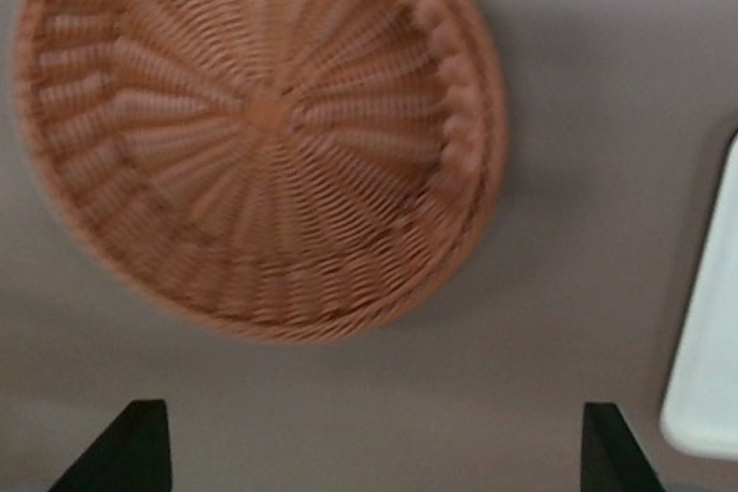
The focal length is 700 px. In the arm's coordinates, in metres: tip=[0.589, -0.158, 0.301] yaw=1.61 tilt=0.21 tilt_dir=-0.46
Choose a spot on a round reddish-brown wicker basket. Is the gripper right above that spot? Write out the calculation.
Round reddish-brown wicker basket: at (257, 96)
Going straight down, the gripper lands at: (456, 117)
Offset right in the picture ≈ -0.128 m
Offset up in the picture ≈ 0.007 m
Picture right, in the arm's axes = (cos(yaw), sin(yaw)) = (cos(1.61), sin(1.61)) = (-0.039, 0.999)
Picture up, in the arm's axes = (-sin(yaw), cos(yaw)) = (-0.999, -0.039)
Move = offset right · picture right + offset up · picture up = -0.128 · (-0.039, 0.999) + 0.007 · (-0.999, -0.039) = (-0.002, -0.128) m
New position = tip + move = (0.589, -0.158) + (-0.002, -0.128) = (0.587, -0.286) m
Length of the move = √((-0.002)² + (-0.128)²) = 0.128 m
Lined up (within 0.02 m)? 0.128 ≥ 0.02, so no
